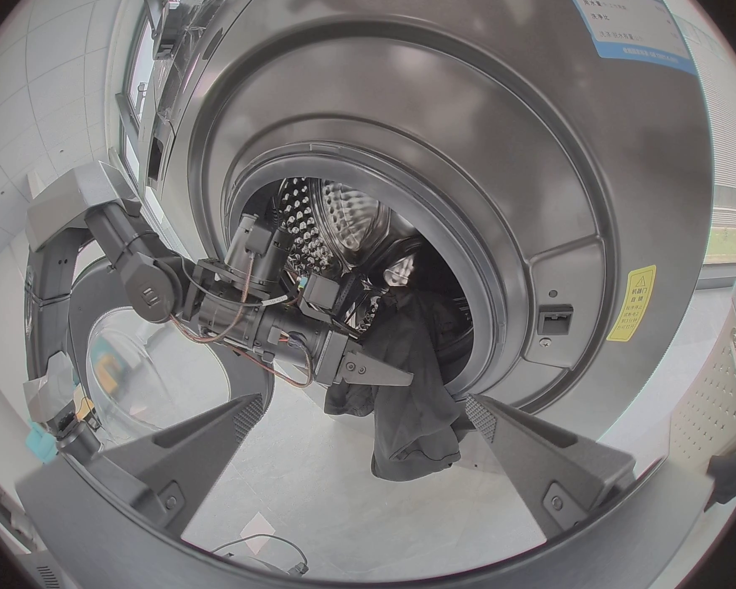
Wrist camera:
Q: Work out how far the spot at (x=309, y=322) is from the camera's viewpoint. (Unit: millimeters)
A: 197 millimeters.
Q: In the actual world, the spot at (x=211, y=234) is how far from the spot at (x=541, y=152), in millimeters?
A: 358 millimeters.
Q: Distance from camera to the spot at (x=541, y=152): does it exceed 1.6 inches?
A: Yes.
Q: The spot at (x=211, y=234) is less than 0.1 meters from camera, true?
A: No.
